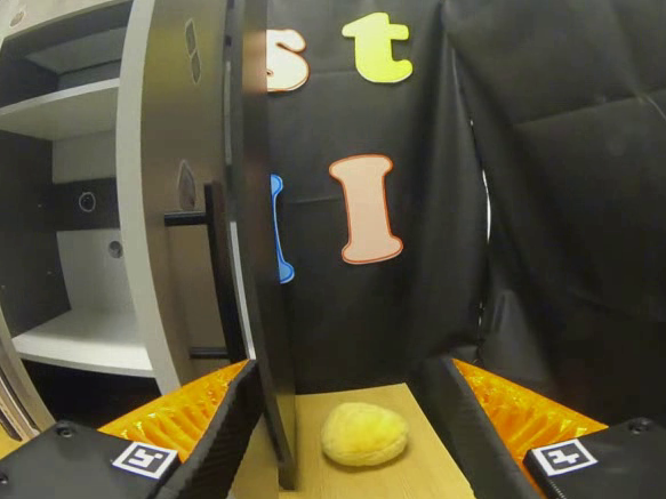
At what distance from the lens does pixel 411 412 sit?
64.8 centimetres

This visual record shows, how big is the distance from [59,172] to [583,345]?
3.530ft

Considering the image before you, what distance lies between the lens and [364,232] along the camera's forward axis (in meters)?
0.868

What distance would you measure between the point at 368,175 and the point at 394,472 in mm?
714

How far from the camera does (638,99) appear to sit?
33.3 centimetres

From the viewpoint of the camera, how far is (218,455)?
0.296 feet

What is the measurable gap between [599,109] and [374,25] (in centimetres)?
70.6

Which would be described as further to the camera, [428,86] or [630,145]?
[428,86]

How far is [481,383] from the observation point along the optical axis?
0.393 feet

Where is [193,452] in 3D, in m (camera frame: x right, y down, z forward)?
(-0.038, 0.064, 0.081)

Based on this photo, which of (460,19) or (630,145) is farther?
(460,19)

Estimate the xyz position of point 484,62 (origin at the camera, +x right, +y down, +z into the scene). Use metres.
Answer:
(0.355, -0.489, 0.700)

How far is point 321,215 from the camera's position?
2.809ft

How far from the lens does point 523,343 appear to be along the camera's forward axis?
0.754 meters

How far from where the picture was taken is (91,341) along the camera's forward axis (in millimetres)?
486

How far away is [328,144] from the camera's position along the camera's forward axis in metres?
0.847

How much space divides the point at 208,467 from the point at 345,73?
95.8 cm

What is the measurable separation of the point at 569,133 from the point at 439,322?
23.61 inches

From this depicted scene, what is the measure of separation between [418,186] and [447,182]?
0.074 metres

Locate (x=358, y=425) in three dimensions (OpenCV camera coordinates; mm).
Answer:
(35, 305, 501)

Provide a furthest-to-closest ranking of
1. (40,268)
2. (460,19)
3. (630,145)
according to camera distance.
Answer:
1. (460,19)
2. (40,268)
3. (630,145)

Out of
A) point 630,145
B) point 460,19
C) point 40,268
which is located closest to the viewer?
point 630,145

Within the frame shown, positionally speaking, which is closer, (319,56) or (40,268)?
(40,268)
